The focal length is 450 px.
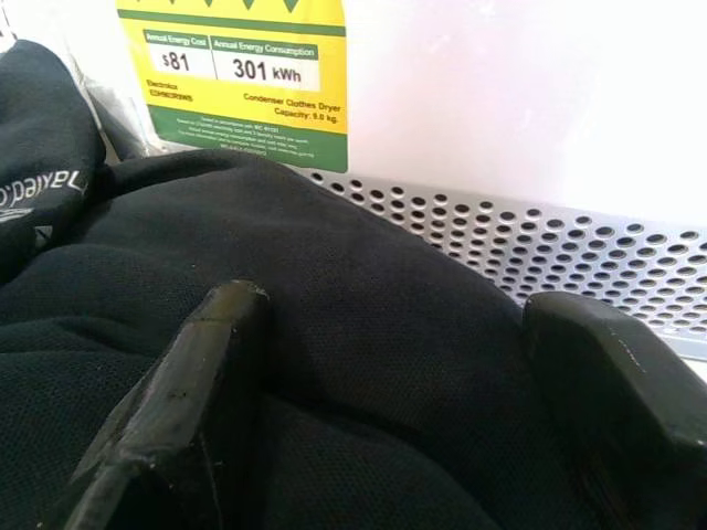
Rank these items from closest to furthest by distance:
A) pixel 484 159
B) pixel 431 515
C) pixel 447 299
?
pixel 431 515
pixel 447 299
pixel 484 159

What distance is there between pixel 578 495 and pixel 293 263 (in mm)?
70

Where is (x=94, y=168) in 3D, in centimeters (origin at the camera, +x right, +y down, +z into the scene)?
(-8.3, -3.1, 14.3)

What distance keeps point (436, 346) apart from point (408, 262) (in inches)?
0.86

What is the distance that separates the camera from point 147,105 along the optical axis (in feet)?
0.521

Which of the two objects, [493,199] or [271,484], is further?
[493,199]

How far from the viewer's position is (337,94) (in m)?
0.129

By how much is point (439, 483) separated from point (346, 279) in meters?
0.045

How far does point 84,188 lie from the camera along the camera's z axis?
0.445 feet

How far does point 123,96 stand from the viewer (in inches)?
6.34

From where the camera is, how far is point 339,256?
10.4cm

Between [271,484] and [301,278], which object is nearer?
[271,484]

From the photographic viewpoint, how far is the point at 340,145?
0.460ft

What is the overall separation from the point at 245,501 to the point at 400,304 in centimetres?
4.7

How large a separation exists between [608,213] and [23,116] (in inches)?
7.28

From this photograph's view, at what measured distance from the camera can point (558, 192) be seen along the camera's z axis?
124 millimetres

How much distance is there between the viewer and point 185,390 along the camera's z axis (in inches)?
2.38

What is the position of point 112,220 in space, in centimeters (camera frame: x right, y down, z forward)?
(-6.5, -1.2, 11.9)

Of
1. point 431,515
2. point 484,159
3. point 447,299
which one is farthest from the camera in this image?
point 484,159

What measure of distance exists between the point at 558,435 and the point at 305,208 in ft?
0.253

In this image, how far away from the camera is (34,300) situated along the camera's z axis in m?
0.098

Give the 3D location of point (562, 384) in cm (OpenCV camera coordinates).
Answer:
(3.7, 2.1, 7.9)

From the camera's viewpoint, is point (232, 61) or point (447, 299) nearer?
point (447, 299)
